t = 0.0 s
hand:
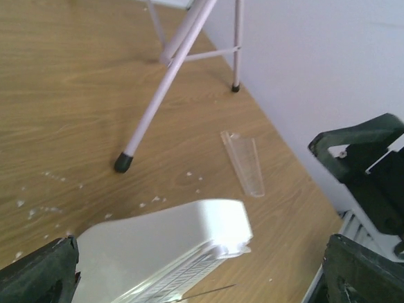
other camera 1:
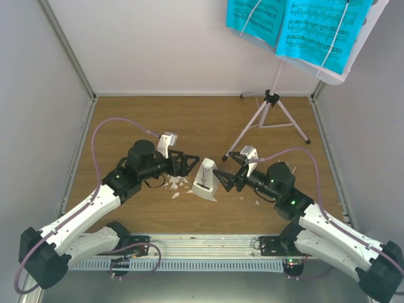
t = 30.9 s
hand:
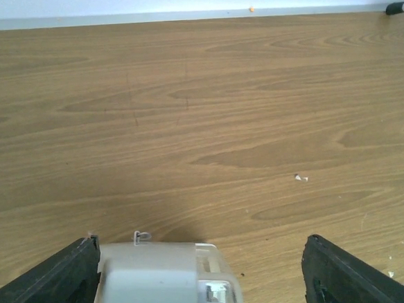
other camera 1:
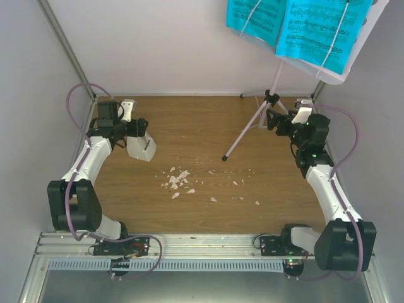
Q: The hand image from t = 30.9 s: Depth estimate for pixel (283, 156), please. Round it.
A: Roughly 13 inches from the viewpoint.
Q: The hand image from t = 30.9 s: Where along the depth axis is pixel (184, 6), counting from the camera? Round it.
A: The depth is 16 inches.
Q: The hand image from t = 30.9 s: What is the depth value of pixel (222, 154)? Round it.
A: Estimated at 12 inches.
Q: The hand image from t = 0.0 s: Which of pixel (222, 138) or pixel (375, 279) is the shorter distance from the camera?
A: Going with pixel (375, 279).
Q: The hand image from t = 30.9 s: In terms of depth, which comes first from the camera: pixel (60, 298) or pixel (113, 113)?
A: Pixel (60, 298) is in front.
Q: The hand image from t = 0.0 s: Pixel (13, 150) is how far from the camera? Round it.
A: Close to 12 inches.
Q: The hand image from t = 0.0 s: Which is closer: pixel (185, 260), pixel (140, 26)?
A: Pixel (185, 260) is the nearer one.
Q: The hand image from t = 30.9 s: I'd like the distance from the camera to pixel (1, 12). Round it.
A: Maybe 13 inches.
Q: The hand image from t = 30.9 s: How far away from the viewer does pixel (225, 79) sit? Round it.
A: It's roughly 14 inches from the lens.
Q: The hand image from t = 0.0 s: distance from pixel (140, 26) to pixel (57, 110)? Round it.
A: ~13 inches
